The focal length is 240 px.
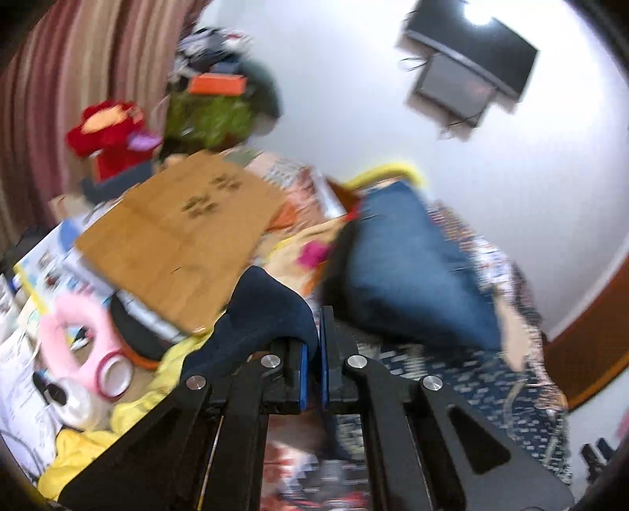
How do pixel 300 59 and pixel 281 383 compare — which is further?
pixel 300 59

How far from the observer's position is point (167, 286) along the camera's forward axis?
1.154 feet

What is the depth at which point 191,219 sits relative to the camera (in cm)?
46.2

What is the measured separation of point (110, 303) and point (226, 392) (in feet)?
1.292

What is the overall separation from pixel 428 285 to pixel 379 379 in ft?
0.656

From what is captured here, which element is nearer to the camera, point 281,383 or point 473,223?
point 281,383

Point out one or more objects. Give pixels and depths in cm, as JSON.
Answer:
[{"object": "cardboard sheet", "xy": [177, 235], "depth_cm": 42.2}]

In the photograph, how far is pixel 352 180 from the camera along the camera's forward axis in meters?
1.430

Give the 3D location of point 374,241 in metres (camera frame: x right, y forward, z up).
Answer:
(0.064, 0.257, 0.013)

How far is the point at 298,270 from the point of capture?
0.455m

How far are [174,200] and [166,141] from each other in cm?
107.0

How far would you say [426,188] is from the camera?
1309 mm

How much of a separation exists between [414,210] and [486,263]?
43.3 centimetres

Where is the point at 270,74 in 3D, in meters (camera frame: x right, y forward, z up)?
(-0.255, 1.071, 1.012)

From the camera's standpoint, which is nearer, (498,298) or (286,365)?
(286,365)

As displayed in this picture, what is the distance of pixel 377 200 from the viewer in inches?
12.80

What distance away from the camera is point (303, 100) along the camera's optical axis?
1.240 m

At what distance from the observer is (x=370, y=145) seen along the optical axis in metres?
1.286
